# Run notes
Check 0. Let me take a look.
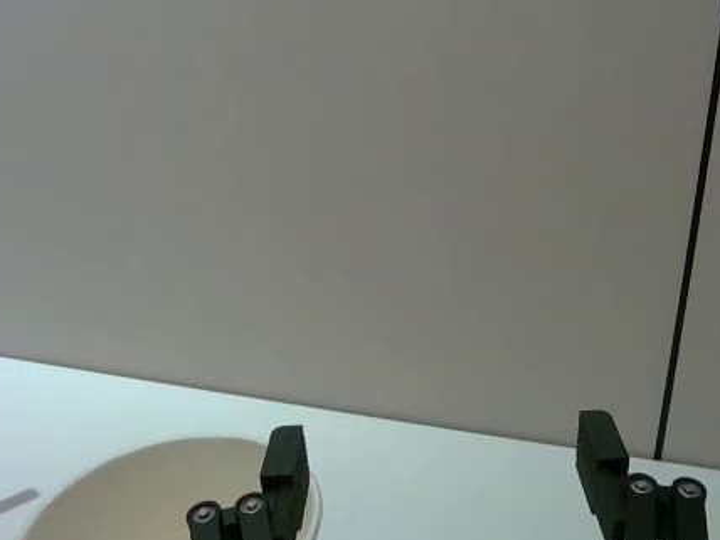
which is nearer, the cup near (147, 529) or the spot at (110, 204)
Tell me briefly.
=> The cup near (147, 529) is nearer the lens.
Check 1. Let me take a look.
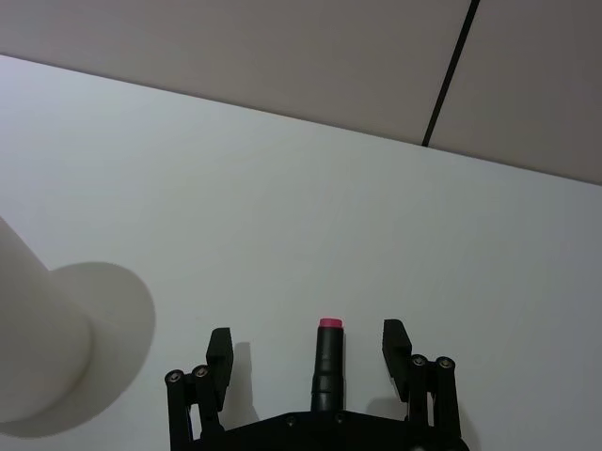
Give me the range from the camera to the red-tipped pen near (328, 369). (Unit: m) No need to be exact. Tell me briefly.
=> The camera is 0.20 m from the red-tipped pen near (328, 369).
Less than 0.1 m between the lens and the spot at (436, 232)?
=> No.
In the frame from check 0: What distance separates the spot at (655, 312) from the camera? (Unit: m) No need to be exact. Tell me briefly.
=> Roughly 0.37 m.
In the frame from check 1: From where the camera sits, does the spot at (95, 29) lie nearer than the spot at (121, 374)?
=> No.
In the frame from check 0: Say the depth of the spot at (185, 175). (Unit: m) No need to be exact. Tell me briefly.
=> The spot at (185, 175) sits about 0.43 m away.
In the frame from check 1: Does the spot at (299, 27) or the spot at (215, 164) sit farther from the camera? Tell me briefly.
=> The more distant is the spot at (215, 164).
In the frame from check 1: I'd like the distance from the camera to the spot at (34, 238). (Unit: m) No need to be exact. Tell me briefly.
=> 0.27 m.
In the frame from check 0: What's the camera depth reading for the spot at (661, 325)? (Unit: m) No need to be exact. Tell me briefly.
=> Its depth is about 0.37 m.
